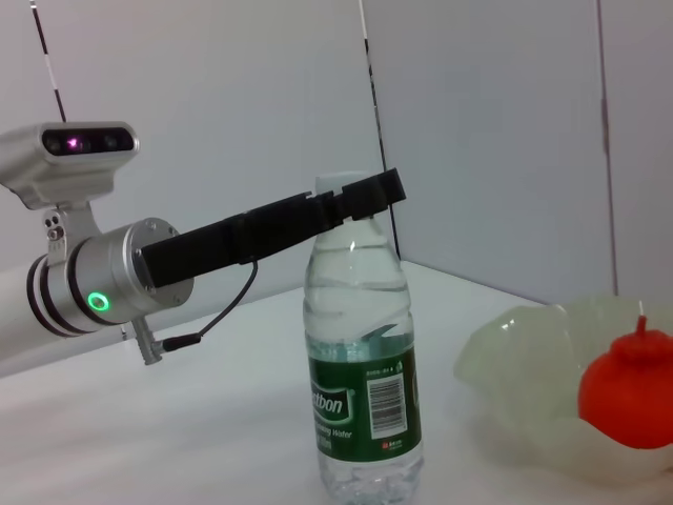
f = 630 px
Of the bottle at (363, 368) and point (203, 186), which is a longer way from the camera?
I'd go with point (203, 186).
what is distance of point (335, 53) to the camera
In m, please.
It's roughly 0.876 metres from the lens.
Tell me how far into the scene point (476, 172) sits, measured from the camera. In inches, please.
About 29.5 inches from the camera.
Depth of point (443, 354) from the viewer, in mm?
Depth: 620 millimetres.
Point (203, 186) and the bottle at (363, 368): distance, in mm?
Looks like 530 millimetres.
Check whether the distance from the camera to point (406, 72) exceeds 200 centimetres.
no
